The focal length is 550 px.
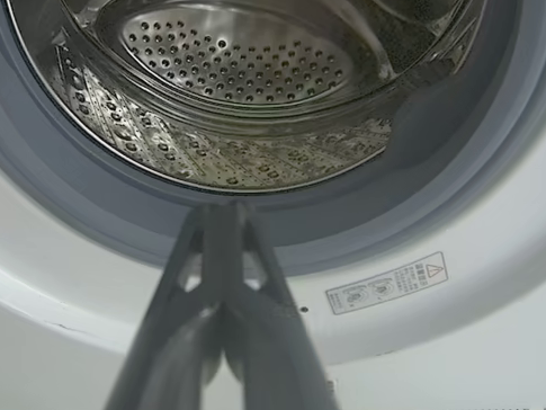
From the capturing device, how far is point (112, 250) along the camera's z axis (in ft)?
1.25

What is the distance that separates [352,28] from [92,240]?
452 millimetres

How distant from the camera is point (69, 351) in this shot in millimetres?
412

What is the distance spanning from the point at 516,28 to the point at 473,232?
0.13 m

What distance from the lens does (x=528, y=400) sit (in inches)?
16.70

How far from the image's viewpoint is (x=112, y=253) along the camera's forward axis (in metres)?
0.38

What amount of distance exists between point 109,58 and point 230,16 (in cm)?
16.5

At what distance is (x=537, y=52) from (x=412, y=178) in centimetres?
10.1

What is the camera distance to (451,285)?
0.39 metres

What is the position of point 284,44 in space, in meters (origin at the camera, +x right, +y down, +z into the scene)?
(0.013, -0.205, 0.707)

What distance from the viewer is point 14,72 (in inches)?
13.83

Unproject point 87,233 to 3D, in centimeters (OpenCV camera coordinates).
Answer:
(-12.7, 2.0, 36.9)

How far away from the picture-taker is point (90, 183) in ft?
1.22

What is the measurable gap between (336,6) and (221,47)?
153mm

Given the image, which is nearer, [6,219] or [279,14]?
[6,219]

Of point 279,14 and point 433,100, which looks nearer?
point 433,100

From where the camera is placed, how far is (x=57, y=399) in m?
0.45

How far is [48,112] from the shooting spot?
38.4 cm

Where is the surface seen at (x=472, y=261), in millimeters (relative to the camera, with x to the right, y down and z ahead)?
(128, 37, 373)

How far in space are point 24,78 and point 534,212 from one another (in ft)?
1.12
